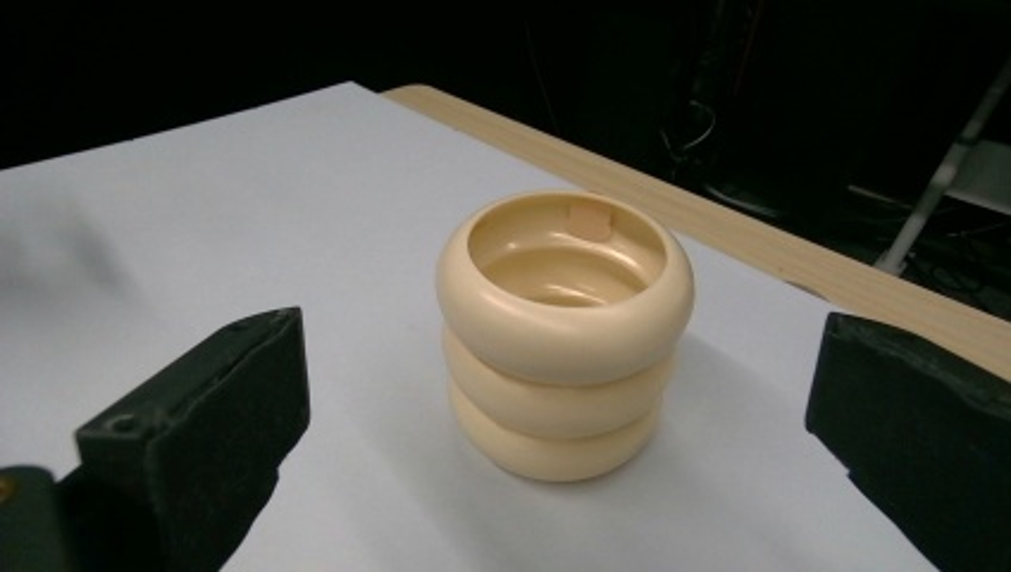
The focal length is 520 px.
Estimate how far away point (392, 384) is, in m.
0.275
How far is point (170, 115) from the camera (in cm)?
79.7
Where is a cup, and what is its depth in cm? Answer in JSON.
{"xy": [563, 334], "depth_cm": 17.8}
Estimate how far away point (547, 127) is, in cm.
150.9
